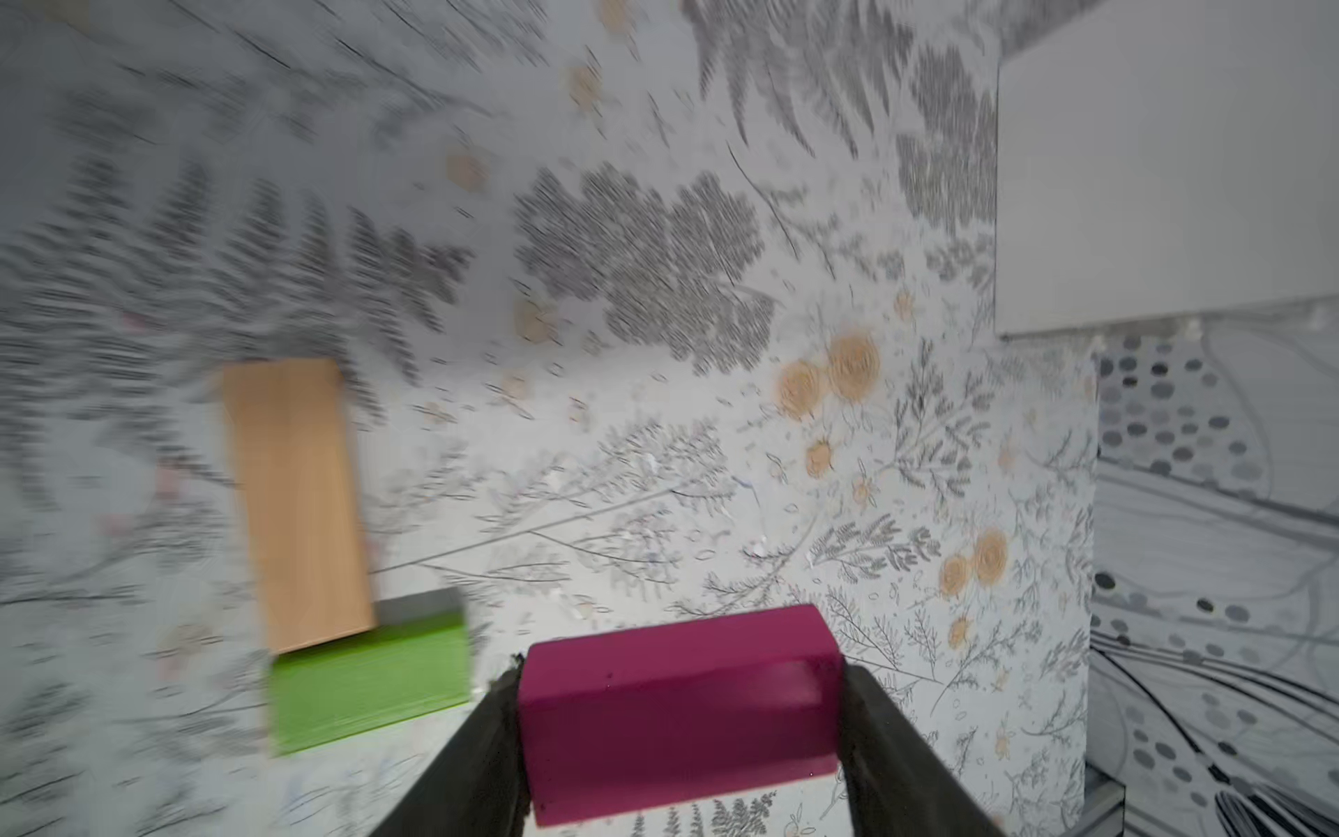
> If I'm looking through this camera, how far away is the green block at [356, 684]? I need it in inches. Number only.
6.5
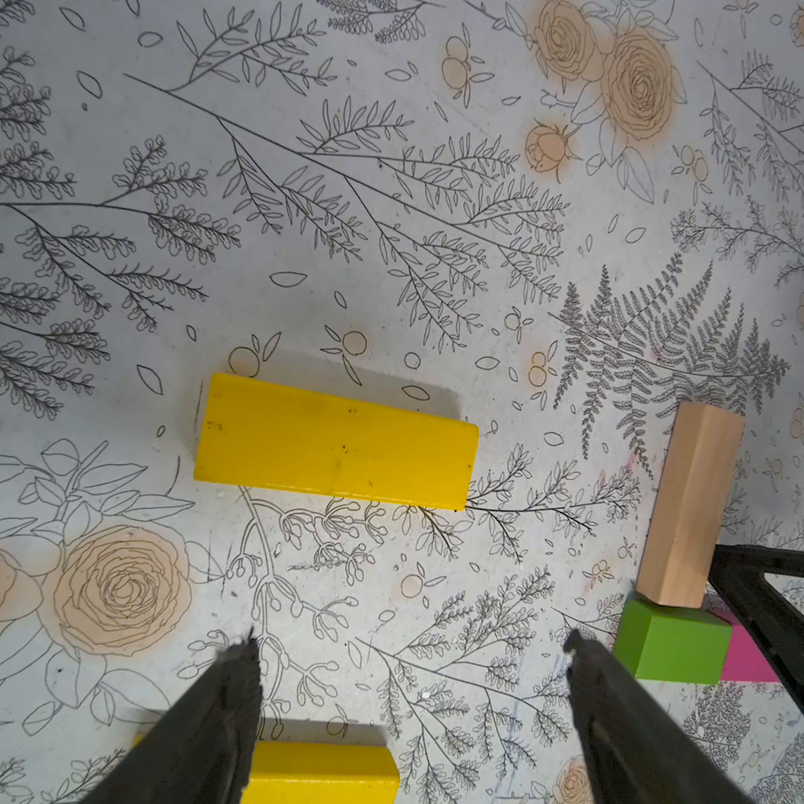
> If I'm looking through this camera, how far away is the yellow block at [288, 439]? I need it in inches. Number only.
5.4
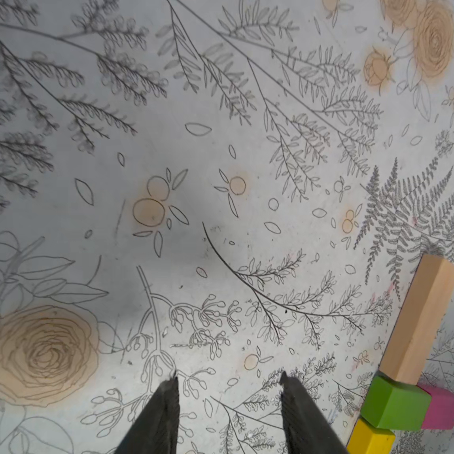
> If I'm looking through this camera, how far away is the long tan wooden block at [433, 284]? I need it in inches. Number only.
7.3
